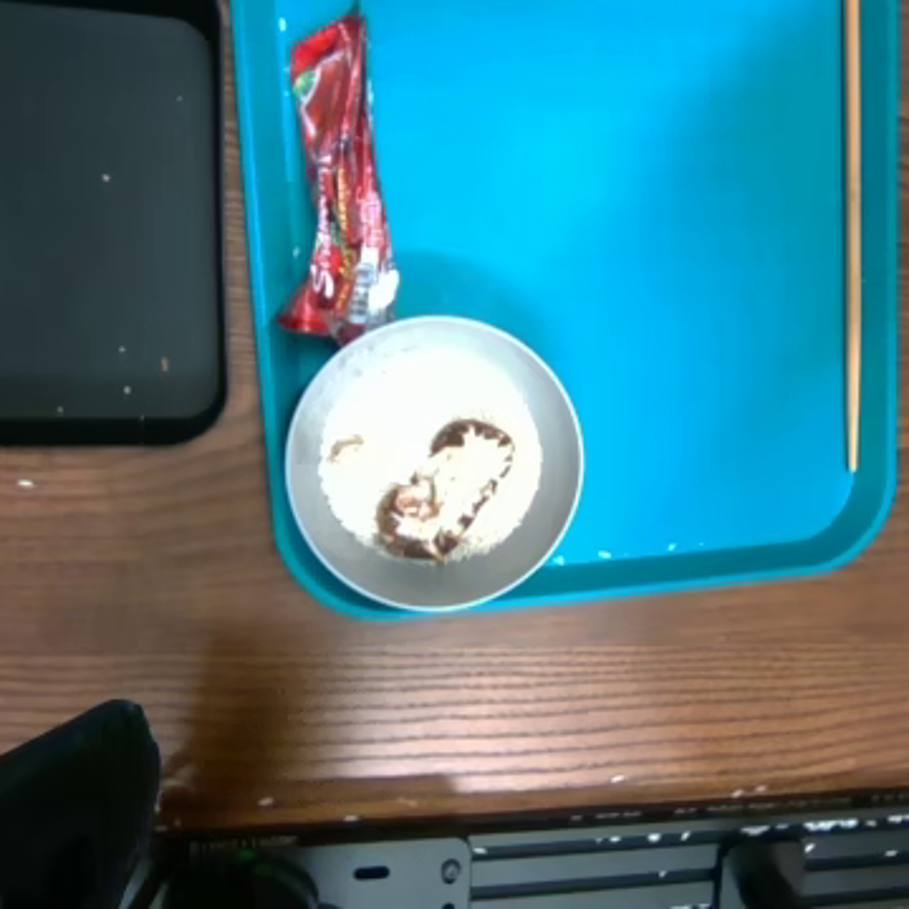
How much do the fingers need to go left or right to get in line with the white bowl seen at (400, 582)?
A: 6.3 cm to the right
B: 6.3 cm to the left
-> B
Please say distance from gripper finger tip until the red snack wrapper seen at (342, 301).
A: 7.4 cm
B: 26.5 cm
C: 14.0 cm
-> B
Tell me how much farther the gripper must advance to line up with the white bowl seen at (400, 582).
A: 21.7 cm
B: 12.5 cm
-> A
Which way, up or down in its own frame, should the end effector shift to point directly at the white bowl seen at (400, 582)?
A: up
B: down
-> B
